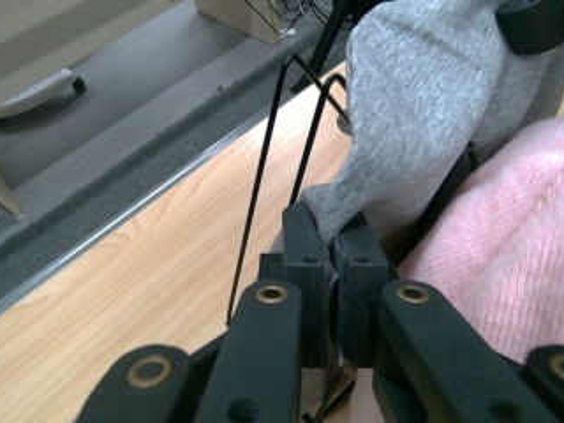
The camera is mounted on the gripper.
Estimate the camera's range to the pink hat at (541,230). (in cm)
Answer:
From the lens, the pink hat at (541,230) is about 9.8 centimetres away.
Not the pixel distance, the real one: how far is the point at (374,212) from the point at (208,74) (cm)?
Answer:
The point at (208,74) lies at a distance from the point at (374,212) of about 153.6 centimetres.
